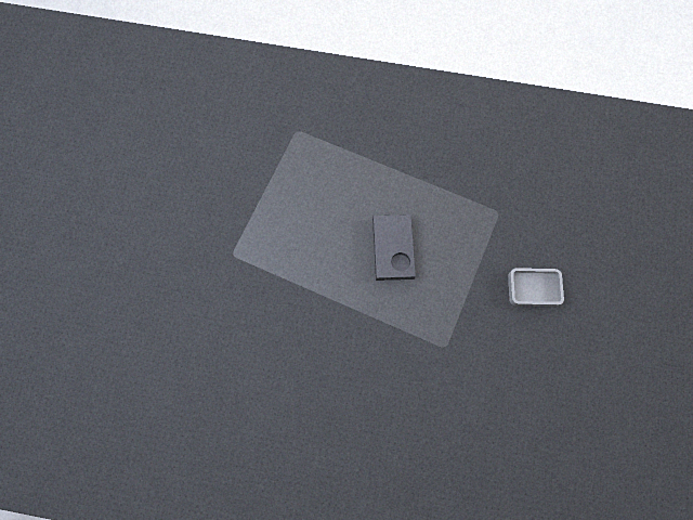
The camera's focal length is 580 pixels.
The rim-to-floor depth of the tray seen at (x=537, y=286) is 1.1 cm.
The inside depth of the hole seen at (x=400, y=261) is 1.1 cm.
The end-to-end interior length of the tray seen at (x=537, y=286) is 6.8 cm.
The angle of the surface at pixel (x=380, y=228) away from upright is 90 deg.
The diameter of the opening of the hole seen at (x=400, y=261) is 2.9 cm.
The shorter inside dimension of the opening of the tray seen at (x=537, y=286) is 4.6 cm.
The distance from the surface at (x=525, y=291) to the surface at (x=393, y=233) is 21.6 cm.
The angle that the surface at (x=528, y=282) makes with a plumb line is 90 deg.
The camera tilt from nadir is 16 deg.
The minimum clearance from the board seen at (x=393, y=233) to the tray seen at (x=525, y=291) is 14.2 cm.
